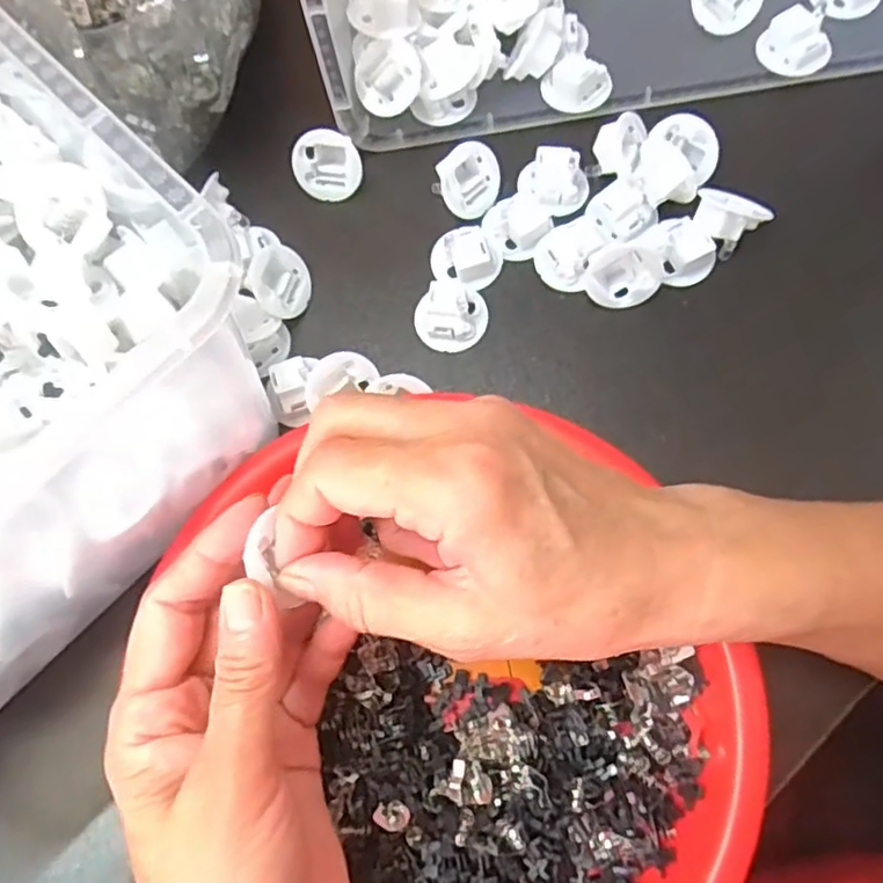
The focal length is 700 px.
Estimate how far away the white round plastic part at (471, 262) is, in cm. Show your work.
Endpoints: (429, 259), (503, 258)
Physical size ≈ 3.4 cm
Size in the image = √((503 - 429)² + (259 - 258)²) = 74 px
Distance from the camera = focal length · physical size / size in the image = 700 · 3.4 / 74 = 32.2 cm
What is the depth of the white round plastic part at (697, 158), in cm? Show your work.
Endpoints: (684, 112), (684, 203)
Physical size ≈ 4.1 cm
Size in the image = 203 - 112 = 91 px
Distance from the camera = focal length · physical size / size in the image = 700 · 4.1 / 91 = 31.5 cm
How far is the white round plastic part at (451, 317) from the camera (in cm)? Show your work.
Endpoints: (413, 317), (488, 317)
Physical size ≈ 3.4 cm
Size in the image = 488 - 413 = 75 px
Distance from the camera = focal length · physical size / size in the image = 700 · 3.4 / 75 = 31.7 cm
